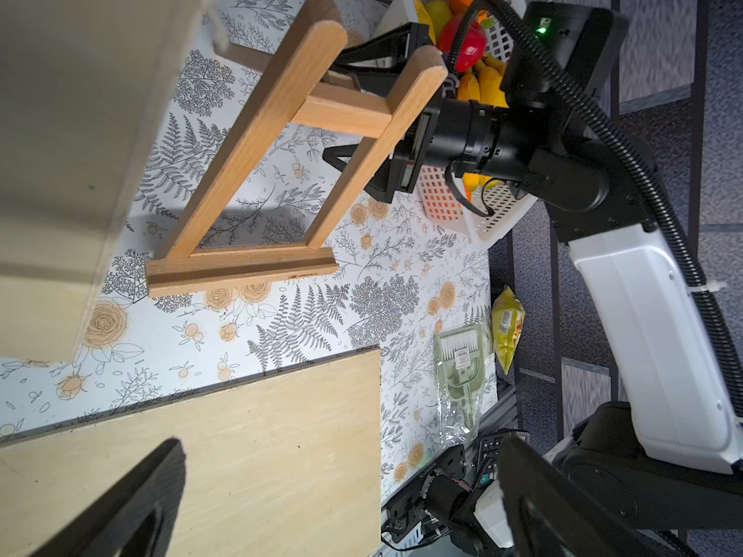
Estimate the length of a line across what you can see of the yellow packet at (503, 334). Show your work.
True size ≈ 13.9 cm
Edge pixels: (498, 360), (512, 292)
Apparent size = √((512 - 498)² + (360 - 292)²) = 69 px
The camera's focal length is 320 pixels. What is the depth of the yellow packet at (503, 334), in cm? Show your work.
Distance from the camera = focal length · true size / apparent size = 320 · 13.9 / 69 = 64.5 cm
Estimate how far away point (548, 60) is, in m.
0.224
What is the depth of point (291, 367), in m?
0.413
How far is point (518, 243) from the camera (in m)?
0.677
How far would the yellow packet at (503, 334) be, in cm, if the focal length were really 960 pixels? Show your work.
Distance from the camera = focal length · true size / apparent size = 960 · 13.9 / 69 = 193.4 cm
